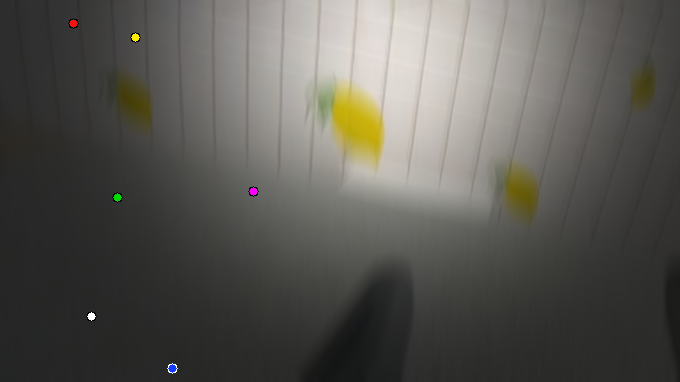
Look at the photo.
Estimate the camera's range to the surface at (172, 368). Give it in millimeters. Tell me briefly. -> About 294 mm.
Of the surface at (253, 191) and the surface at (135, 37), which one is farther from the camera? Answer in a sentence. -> The surface at (135, 37) lies farther out.
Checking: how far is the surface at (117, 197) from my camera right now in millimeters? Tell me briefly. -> Roughly 439 mm from the viewpoint.
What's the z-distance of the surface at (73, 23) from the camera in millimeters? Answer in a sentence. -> That's 1084 mm.
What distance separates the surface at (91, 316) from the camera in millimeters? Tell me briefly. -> Around 327 mm.
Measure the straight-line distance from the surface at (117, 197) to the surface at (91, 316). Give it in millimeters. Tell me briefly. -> Best guess: 126 mm.
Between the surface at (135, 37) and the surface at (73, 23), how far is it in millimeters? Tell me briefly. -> Looks like 95 mm.
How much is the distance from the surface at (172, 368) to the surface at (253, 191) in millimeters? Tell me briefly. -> approx 183 mm
